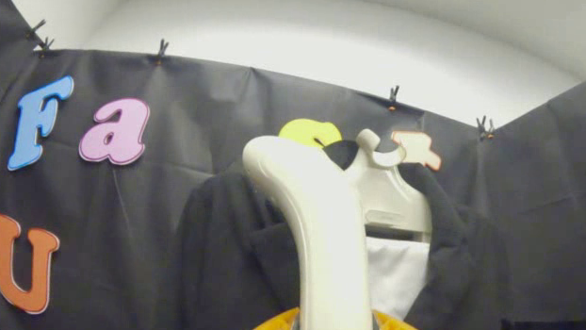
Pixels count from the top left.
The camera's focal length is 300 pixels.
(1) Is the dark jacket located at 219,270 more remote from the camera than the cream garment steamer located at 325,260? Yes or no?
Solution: yes
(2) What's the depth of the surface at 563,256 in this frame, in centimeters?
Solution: I'd say 49.3 cm.
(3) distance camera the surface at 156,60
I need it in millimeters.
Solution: The depth is 863 mm.
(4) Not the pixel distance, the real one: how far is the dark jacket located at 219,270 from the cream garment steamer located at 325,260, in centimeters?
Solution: Roughly 15.2 cm in a straight line.
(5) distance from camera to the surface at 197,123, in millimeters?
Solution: 800 mm from the camera.
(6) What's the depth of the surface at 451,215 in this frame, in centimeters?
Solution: Approximately 30.4 cm.
